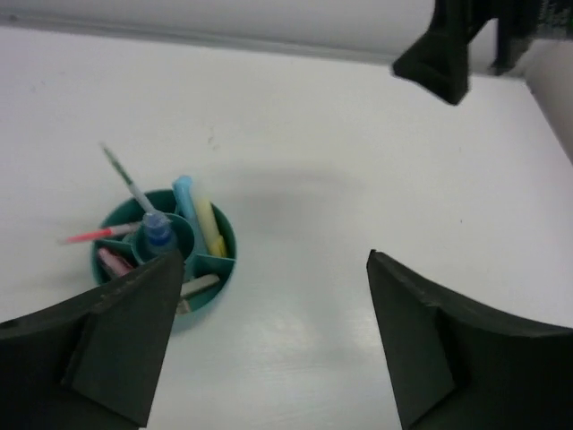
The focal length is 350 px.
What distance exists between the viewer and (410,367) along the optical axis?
0.100 metres

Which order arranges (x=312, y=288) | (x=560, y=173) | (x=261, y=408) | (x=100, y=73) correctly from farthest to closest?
1. (x=560, y=173)
2. (x=100, y=73)
3. (x=312, y=288)
4. (x=261, y=408)

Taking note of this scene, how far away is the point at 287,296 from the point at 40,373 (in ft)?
1.353

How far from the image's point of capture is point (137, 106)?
554 millimetres

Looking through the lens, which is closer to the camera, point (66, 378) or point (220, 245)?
point (66, 378)

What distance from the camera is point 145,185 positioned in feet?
1.631

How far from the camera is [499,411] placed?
0.063 meters

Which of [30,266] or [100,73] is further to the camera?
[100,73]

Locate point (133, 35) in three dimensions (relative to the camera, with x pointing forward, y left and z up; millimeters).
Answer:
(634, 284, 328)

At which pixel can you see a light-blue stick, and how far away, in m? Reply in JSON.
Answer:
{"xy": [185, 199], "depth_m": 0.380}

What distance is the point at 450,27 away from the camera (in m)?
0.239

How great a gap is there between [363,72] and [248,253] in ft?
1.505

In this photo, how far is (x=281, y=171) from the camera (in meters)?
0.557

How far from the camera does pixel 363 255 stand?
0.518 metres

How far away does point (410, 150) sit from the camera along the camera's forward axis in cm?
63.6

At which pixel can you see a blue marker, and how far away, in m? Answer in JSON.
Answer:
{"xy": [158, 228], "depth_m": 0.319}

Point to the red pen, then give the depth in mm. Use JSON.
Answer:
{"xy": [89, 236], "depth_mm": 352}

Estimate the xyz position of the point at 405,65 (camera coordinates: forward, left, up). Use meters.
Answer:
(0.307, -0.101, 0.132)

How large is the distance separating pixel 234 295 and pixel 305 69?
0.457 m

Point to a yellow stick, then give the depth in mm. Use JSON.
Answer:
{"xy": [210, 228], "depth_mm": 393}

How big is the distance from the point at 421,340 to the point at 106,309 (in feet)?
0.267
